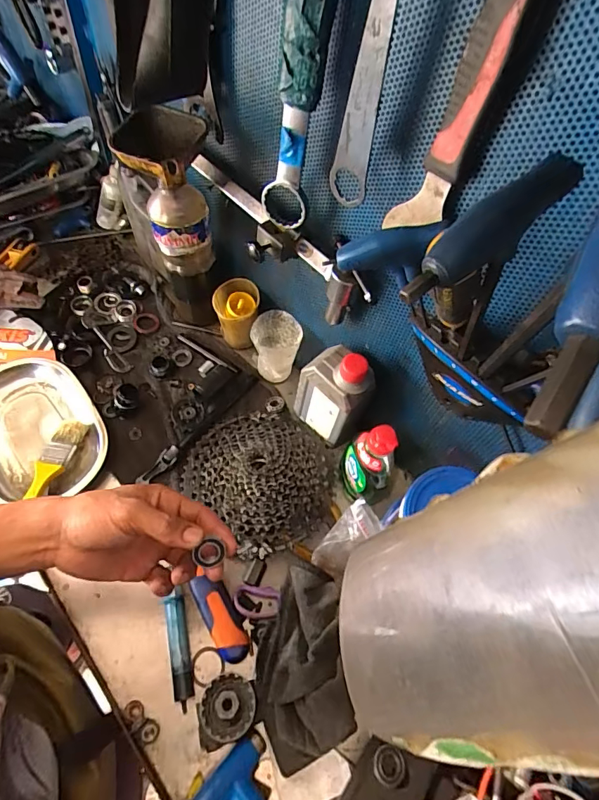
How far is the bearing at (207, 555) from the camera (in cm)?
36.9
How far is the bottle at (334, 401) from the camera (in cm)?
56.6
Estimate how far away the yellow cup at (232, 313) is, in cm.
67.8
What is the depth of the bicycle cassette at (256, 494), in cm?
57.3
